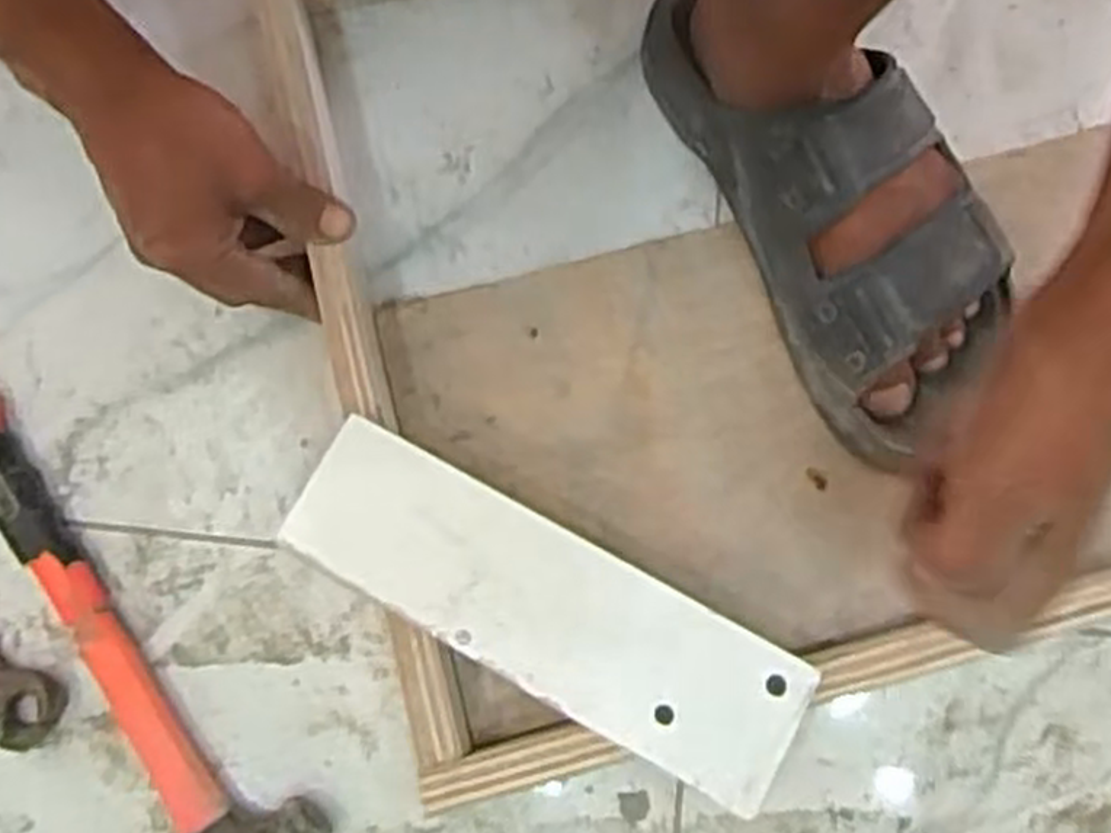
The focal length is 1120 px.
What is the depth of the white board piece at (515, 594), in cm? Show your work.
Edge pixels: (313, 474), (789, 751)
Actual size ≈ 21.6 cm
Size in the image = √((789 − 313)² + (751 − 474)²) = 551 px
Depth = focal length × actual size / size in the image = 1120 × 21.6 / 551 = 43.9 cm
